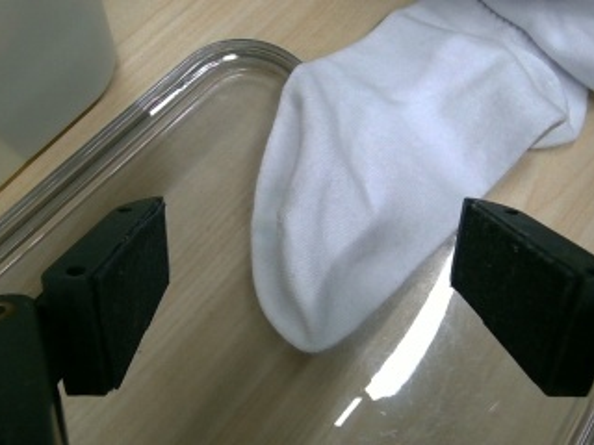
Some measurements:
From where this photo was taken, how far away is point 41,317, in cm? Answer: Approximately 6.4 centimeters
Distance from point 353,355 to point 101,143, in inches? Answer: Approximately 4.5 inches
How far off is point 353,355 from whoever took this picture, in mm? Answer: Approximately 138 millimeters
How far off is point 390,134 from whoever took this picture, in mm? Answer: Approximately 143 millimeters
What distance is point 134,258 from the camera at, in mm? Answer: Approximately 78 millimeters
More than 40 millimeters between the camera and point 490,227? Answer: Yes
